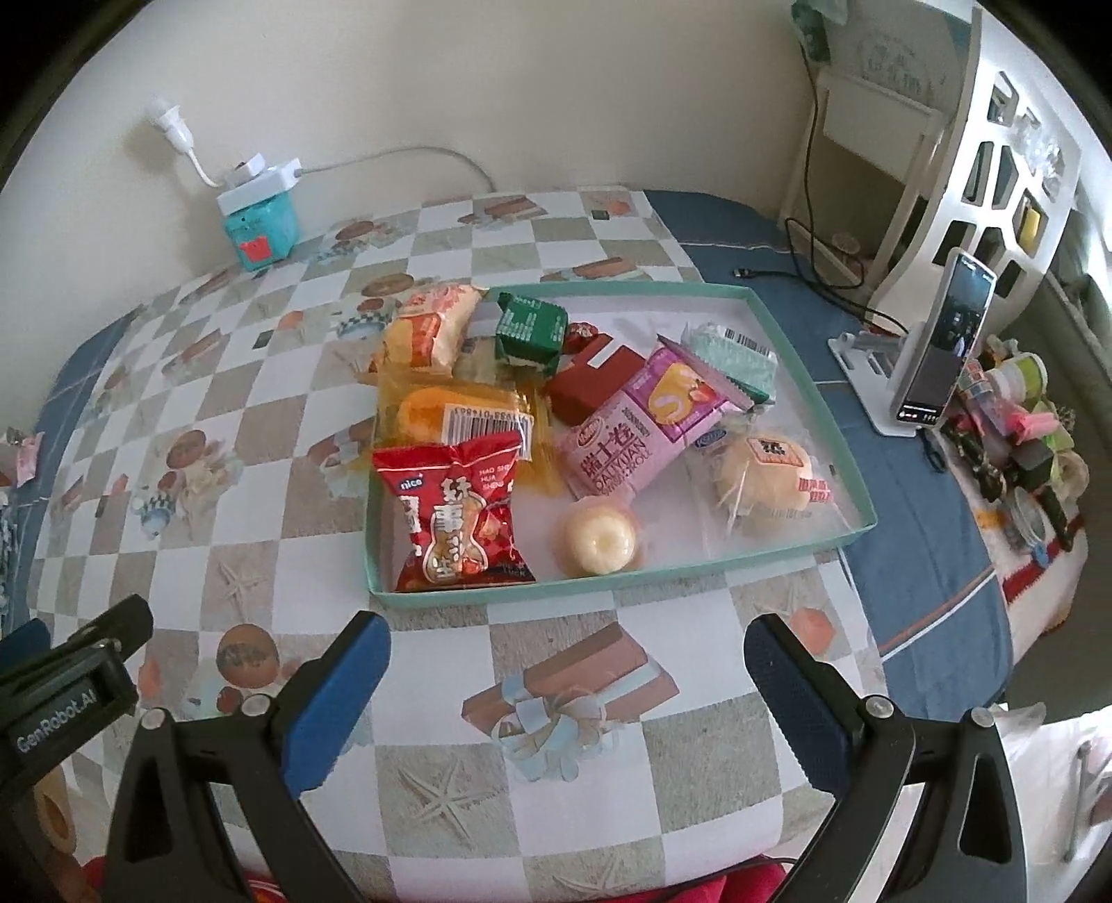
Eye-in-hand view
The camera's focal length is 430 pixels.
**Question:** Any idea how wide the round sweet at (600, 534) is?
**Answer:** About 3.2 cm.

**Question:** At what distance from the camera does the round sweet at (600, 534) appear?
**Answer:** I'd estimate 19.1 cm.

